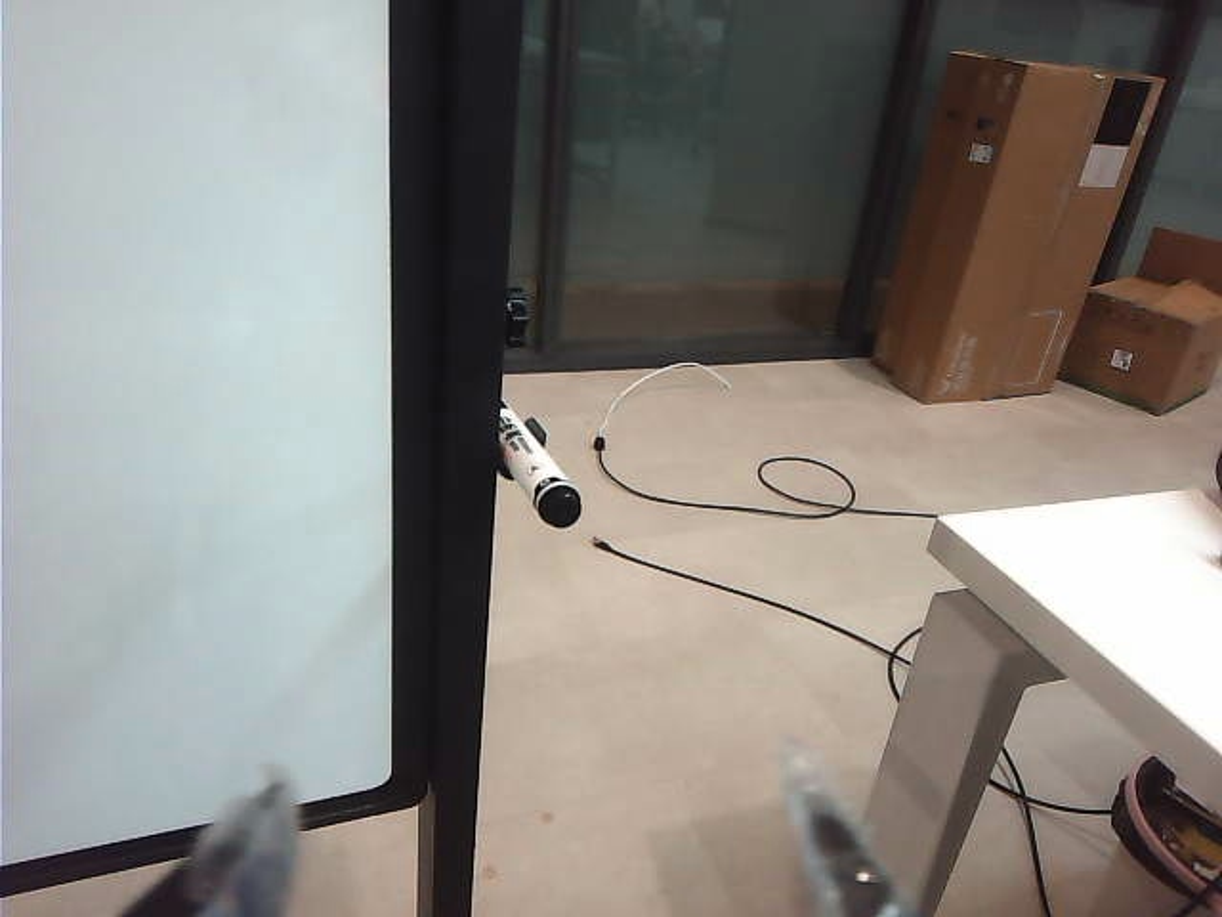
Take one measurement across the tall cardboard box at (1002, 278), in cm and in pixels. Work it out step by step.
True size ~ 104.3 cm
Opposite edges: (971, 399), (1058, 65)
Size in pixels = sqrt((1058 - 971)**2 + (399 - 65)**2) = 345 px
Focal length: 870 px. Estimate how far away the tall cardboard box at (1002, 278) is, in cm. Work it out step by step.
Depth = focal length * true size / size in pixels = 870 * 104.3 / 345 = 263.0 cm
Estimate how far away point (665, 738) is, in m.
1.352
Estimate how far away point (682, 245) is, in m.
2.709
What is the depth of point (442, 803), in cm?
39.3
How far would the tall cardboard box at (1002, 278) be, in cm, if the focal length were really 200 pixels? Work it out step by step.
Depth = focal length * true size / size in pixels = 200 * 104.3 / 345 = 60.5 cm
